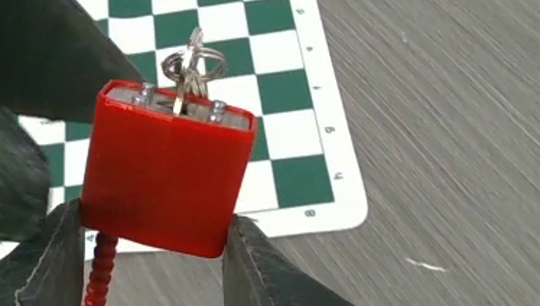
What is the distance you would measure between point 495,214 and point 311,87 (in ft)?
0.489

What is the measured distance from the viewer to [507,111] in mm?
457

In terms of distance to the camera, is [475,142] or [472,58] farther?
[472,58]

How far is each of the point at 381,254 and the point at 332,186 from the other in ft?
0.177

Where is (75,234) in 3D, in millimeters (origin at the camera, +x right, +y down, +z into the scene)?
(-41, 17, 125)

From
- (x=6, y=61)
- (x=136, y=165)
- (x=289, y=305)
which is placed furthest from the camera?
(x=6, y=61)

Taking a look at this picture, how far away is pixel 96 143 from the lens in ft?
0.412

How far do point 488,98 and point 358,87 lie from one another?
0.288ft

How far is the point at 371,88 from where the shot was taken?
469mm

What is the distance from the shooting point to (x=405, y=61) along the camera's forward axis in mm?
480

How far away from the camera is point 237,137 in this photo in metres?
0.126

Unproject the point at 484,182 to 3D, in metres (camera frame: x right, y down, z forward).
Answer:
(0.136, 0.019, 0.431)

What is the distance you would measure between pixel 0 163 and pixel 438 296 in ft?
1.134

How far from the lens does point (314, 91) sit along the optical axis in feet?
1.529

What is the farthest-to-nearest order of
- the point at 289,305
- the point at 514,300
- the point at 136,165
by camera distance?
the point at 514,300 > the point at 136,165 > the point at 289,305

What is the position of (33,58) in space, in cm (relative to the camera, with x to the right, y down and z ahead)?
(-6.8, -2.7, 17.2)

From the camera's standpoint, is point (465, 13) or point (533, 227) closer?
point (533, 227)

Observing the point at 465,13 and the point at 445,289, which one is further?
the point at 465,13

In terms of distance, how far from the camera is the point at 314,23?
19.58 inches

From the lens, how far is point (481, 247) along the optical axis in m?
0.410

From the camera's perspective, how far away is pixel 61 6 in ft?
0.558

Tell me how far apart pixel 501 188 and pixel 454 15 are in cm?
14.6

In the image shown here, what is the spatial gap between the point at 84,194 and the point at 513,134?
0.377 metres
